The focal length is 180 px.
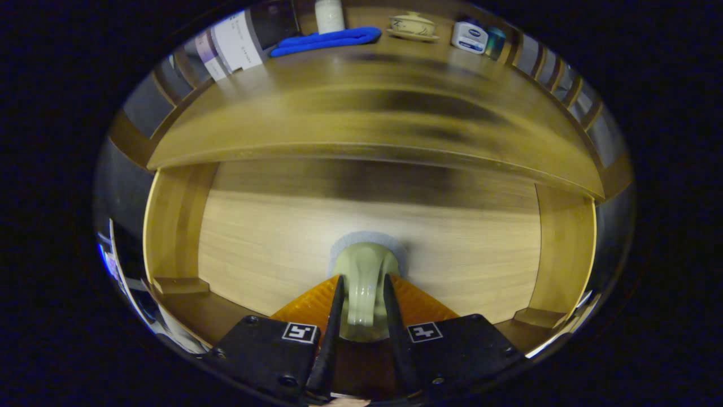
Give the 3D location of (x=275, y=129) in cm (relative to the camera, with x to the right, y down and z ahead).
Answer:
(-5.3, -5.4, 8.8)

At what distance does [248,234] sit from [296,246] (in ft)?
0.230

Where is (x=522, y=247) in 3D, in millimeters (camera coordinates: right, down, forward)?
(198, 53, 169)

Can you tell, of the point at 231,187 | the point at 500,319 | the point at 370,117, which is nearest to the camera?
the point at 370,117

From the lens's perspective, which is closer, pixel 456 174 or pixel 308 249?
pixel 308 249

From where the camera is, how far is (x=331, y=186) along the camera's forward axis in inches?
8.09

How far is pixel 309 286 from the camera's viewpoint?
172 mm

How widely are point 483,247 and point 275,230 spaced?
9.29 inches

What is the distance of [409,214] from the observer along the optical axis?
192 mm

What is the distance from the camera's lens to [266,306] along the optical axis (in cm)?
16.4

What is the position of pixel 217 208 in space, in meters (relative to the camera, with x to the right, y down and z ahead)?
(-0.216, -0.004, 0.205)

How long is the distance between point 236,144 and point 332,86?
0.079 meters

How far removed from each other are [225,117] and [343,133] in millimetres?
115

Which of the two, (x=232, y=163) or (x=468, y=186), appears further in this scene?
(x=232, y=163)

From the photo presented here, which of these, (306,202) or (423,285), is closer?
(423,285)

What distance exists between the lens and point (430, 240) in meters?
0.182

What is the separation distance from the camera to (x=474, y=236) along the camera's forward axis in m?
0.179

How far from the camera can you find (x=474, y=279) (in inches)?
6.47

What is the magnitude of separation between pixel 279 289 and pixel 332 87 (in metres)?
0.222

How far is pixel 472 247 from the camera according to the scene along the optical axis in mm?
175

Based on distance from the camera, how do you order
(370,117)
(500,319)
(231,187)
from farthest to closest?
(231,187)
(500,319)
(370,117)

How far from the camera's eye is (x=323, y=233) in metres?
0.189

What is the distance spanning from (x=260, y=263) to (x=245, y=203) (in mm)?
92
